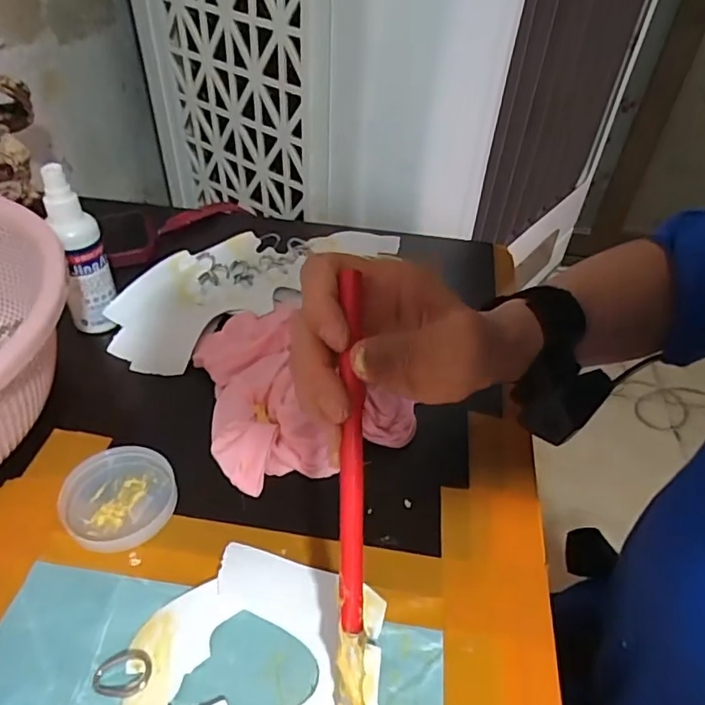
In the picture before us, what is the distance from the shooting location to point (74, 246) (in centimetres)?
39.4

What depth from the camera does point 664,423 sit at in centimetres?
136.8

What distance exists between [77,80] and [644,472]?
1.42 metres

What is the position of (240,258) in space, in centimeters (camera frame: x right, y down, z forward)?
(-10.6, -8.8, 51.9)

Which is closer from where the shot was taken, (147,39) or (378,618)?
(378,618)

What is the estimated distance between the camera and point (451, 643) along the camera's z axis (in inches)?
11.14

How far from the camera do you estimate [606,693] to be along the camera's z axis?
30.0cm

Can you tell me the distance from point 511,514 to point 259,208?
2.095 feet

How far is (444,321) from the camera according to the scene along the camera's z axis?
0.26m

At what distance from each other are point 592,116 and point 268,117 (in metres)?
0.57

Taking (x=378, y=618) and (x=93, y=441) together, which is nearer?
(x=378, y=618)

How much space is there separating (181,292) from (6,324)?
140 mm

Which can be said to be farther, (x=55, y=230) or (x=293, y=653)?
(x=55, y=230)

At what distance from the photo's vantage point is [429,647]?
11.06 inches

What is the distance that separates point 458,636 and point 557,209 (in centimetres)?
92.7

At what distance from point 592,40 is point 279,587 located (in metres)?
0.84

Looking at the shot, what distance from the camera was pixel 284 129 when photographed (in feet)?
2.36

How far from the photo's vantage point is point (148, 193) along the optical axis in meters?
1.08

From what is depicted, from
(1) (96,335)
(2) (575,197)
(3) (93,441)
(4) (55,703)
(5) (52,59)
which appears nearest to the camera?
(4) (55,703)

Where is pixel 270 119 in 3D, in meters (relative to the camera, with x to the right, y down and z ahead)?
(-0.108, -0.305, 0.724)

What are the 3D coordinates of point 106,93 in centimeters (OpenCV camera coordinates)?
(-39.6, -41.6, 88.4)

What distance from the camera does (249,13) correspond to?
658 mm

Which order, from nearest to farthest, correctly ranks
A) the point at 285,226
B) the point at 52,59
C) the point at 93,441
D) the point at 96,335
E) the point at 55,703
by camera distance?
the point at 55,703 < the point at 93,441 < the point at 96,335 < the point at 285,226 < the point at 52,59
